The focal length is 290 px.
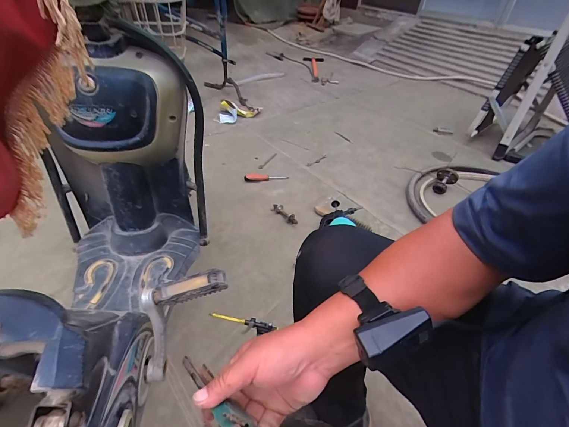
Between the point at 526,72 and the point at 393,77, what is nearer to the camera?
the point at 526,72

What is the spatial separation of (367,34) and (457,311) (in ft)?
8.08

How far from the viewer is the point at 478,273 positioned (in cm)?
29.5

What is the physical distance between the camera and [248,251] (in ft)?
3.31

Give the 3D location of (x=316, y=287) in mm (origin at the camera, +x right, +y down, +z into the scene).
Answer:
(46, 105, 415)

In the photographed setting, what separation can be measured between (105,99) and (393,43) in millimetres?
2264

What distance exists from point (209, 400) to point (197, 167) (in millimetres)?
522

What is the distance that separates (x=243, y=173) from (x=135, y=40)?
82.7 centimetres

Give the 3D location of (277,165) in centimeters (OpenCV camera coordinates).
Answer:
(-3.5, -23.2, 143.1)

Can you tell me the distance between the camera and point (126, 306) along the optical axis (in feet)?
1.88

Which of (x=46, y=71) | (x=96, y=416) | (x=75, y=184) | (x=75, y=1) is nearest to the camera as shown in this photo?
(x=46, y=71)

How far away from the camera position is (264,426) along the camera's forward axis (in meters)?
0.30

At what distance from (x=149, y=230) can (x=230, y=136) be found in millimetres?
1136

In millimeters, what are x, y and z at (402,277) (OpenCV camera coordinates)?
(123, 66, 306)

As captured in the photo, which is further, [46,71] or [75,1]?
[75,1]

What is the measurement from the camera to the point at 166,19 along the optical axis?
0.77 metres

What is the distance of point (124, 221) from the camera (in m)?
0.66

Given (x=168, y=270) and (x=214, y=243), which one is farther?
(x=214, y=243)

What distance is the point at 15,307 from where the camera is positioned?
0.921 ft

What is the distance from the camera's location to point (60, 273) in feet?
2.99

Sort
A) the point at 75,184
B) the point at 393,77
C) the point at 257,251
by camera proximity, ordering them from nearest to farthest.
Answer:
the point at 75,184
the point at 257,251
the point at 393,77

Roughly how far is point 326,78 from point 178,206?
6.086 feet

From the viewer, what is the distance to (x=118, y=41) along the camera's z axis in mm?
550
